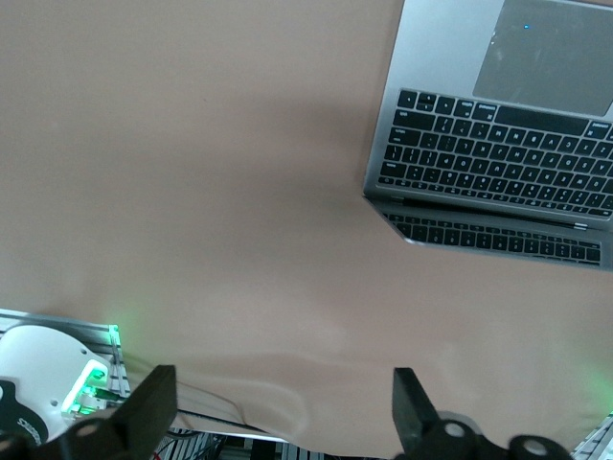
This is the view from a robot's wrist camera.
> is the black keyboard near (x=461, y=148) sitting to the right of the fingers? Return a boolean.
true
> Which way in the frame, right or left, does the laptop need to be nudged to align with the gripper?
left
